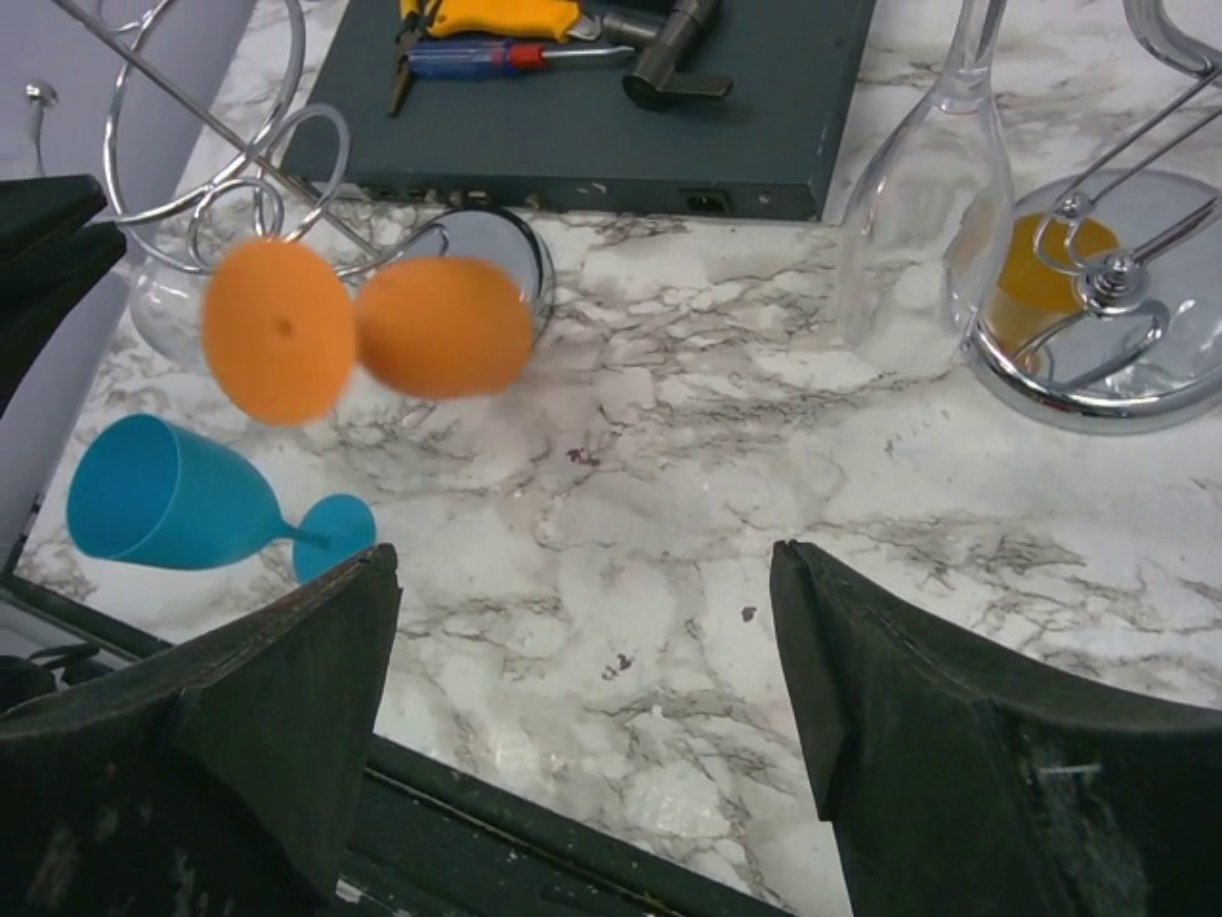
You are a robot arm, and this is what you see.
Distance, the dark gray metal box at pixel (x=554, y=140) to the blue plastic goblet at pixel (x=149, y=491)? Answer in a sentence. The estimated distance from the blue plastic goblet at pixel (x=149, y=491) to the dark gray metal box at pixel (x=554, y=140) is 0.343 m.
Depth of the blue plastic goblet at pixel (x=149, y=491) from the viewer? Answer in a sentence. The depth of the blue plastic goblet at pixel (x=149, y=491) is 0.443 m.
